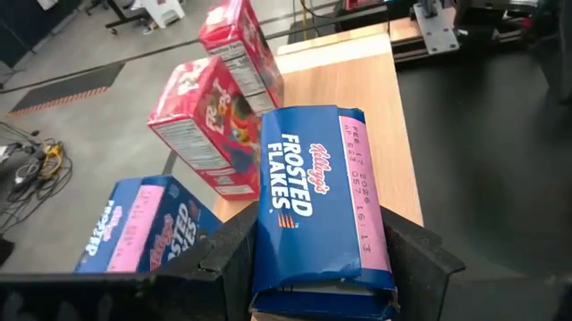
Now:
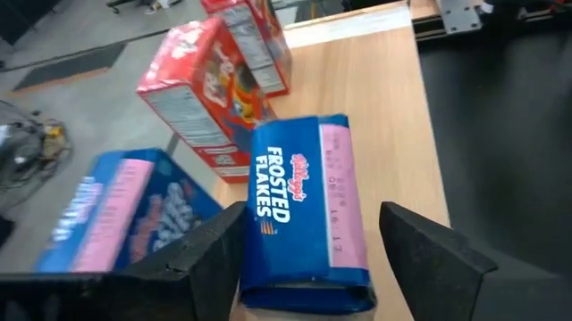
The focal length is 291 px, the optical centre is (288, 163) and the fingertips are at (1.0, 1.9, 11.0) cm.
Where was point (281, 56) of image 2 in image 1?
[273, 83]
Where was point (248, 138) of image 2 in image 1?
[245, 160]
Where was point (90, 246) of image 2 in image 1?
[118, 259]
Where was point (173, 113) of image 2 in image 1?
[179, 142]
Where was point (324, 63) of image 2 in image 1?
[314, 87]
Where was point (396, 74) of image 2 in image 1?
[378, 97]
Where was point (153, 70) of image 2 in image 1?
[161, 106]
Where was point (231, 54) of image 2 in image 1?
[228, 87]
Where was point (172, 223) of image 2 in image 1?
[181, 238]
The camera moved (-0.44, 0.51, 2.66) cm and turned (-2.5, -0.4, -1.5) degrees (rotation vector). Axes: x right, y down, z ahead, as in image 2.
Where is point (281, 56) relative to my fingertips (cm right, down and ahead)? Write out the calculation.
Match in image 1: (273, 83)
Lens distortion: small
Corrected for the turn = (273, 83) rotated by (2.5, 0.4, 1.5) degrees = (277, 69)
Shift in y = 69 - 56 = 13 px
Pixels from centre = 69 - 163 = -94 px
Depth = (focal length * move down - pixels from centre * move ahead) / shift = (291 * 0.51 - (-94) * 2.66) / 13 = (148.41 - (-250.04)) / 13 = 398.45 / 13 = 30.6 cm
Right of the camera = (x - centre x) * depth / focal length = (281 - 288) * 30.6 / 291 = -0.7 cm
Down from the camera = (y - centre y) * depth / focal length = (56 - 163) * 30.6 / 291 = -11.3 cm
From the fingertips = (right, down, depth) - fingertips = (-0.7, -11.3, 30.6) - (1.0, 1.9, 11.0) = (-1.7, -13.2, 19.6) cm
Between the fingers? no
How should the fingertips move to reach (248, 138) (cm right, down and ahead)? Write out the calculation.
Match in image 1: (245, 160)
Lens distortion: small
Corrected for the turn = (245, 160) rotated by (2.5, 0.4, 1.5) degrees = (247, 146)
Shift in y = 146 - 138 = 8 px, too small to triangulate
Depth by eye ≈ 23.0 cm
Right of the camera = (x - centre x) * depth / focal length = (248 - 288) * 23.0 / 291 = -3.2 cm
Down from the camera = (y - centre y) * depth / focal length = (138 - 163) * 23.0 / 291 = -2.0 cm
From the fingertips = (right, down, depth) - fingertips = (-3.2, -2.0, 23.0) - (1.0, 1.9, 11.0) = (-4.2, -3.9, 12.0) cm
Between the fingers? no
